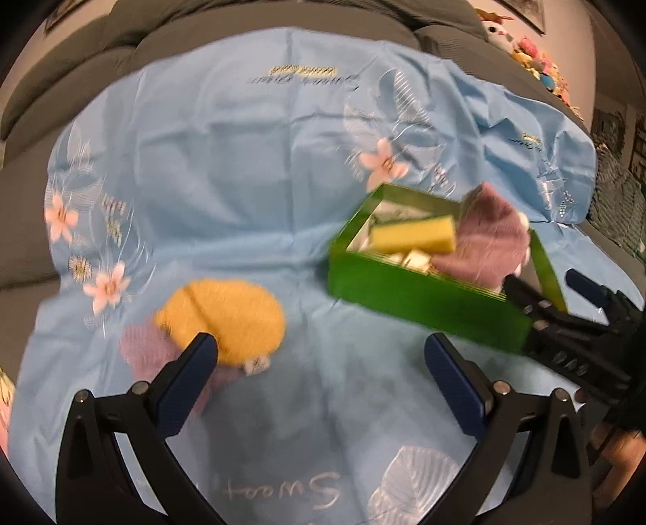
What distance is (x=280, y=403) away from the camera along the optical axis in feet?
0.614

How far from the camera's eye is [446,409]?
17.3cm

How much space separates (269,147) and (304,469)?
37.8cm

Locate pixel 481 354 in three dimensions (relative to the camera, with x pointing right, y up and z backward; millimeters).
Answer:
(168, -97, -213)

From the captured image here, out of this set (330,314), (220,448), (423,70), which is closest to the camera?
(220,448)

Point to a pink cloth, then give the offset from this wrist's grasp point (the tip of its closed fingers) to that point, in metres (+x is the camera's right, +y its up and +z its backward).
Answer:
(145, 351), offset (-0.157, -0.042, -0.037)

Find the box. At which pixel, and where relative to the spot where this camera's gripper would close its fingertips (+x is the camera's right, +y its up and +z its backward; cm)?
(424, 299), offset (9.8, 0.1, -9.5)

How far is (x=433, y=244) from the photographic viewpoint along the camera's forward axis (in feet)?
0.812

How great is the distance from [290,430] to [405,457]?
0.096m

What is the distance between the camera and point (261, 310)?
0.797 feet

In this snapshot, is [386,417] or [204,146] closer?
[386,417]

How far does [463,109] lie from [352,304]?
39.9 cm

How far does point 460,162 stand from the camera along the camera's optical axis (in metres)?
0.394

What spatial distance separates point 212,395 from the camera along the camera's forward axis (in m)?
0.189

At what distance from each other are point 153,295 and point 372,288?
0.947 ft

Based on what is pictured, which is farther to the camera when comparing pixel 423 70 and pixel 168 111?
pixel 423 70

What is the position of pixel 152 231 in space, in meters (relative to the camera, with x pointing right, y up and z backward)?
(-0.292, 0.055, -0.345)

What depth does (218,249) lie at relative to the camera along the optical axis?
1.221 ft

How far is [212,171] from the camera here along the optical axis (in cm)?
32.4
